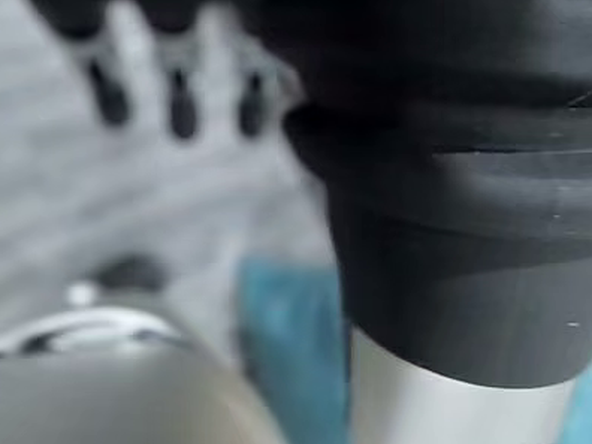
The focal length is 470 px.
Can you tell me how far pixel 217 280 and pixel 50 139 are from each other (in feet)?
0.83

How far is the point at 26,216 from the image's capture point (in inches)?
19.17

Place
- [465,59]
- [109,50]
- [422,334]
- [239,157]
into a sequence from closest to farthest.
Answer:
[465,59]
[422,334]
[109,50]
[239,157]

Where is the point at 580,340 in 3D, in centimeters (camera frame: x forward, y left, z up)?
(8.6, -4.7, -2.0)

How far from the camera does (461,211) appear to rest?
70 millimetres

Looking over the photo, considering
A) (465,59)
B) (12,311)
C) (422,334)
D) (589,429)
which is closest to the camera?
(465,59)

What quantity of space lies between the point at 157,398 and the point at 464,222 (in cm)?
13.2

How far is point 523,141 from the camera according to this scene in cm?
7.0

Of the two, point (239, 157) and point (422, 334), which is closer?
point (422, 334)

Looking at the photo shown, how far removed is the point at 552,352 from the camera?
84mm

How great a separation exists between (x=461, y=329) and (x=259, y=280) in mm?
454

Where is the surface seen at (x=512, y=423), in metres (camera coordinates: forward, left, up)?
(0.091, -0.039, -0.037)

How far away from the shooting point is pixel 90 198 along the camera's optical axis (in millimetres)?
512

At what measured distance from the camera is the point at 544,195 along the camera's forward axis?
0.07 meters

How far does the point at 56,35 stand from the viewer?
3.93 inches

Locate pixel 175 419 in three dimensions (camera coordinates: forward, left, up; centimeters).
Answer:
(15.3, 4.0, -6.6)

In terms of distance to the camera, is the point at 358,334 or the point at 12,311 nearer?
the point at 358,334

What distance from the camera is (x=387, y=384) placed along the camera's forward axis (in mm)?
93

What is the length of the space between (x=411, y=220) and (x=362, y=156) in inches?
0.49

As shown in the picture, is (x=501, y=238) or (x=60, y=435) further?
(x=60, y=435)

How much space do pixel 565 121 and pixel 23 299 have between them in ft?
1.71

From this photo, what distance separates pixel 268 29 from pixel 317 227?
0.53m

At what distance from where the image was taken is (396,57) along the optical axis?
0.07m
